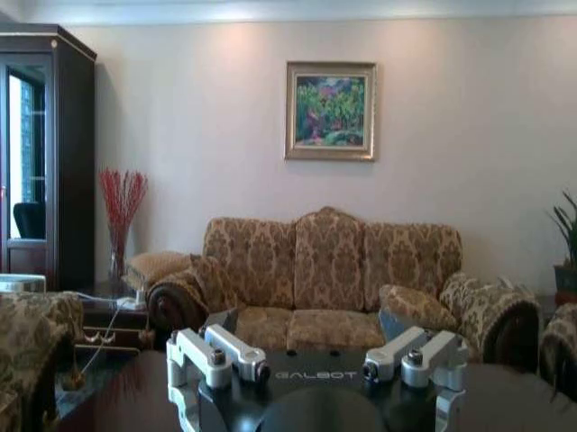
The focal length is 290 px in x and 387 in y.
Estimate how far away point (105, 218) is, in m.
2.769
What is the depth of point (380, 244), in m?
2.278
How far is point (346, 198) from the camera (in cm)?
260.2
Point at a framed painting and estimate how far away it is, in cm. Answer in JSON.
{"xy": [329, 94], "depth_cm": 259.2}
